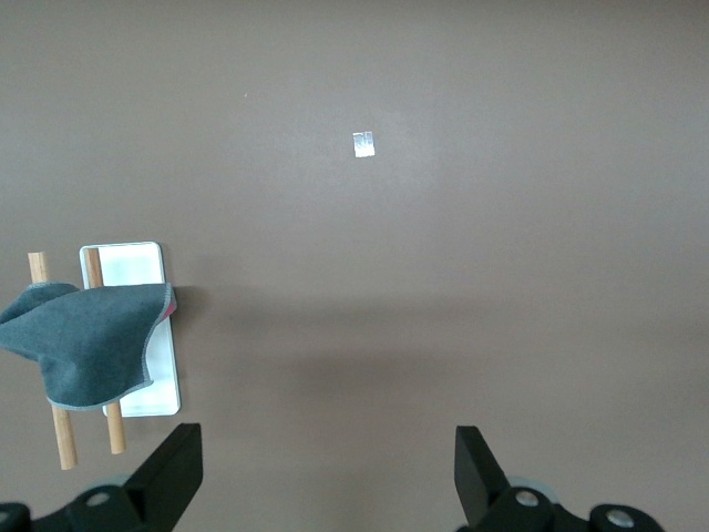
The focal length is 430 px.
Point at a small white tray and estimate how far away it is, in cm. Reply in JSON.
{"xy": [134, 263], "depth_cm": 56.7}
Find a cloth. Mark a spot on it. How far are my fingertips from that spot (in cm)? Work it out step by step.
Where the fingertips would meet: at (331, 433), depth ≈ 16.4 cm
Cloth: at (86, 337), depth ≈ 44.3 cm
Forward = object depth - fingertip depth = 44.3 - 16.4 = 27.9 cm
Right of the fingertips ≈ -27.2 cm
Down from the fingertips ≈ 0.7 cm
Distance = √(forward² + right² + down²) = √(27.9² + (-27.2)² + 0.7²) = 39.0 cm
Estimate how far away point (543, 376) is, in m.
0.58
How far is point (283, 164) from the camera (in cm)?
55.1
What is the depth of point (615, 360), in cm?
57.8
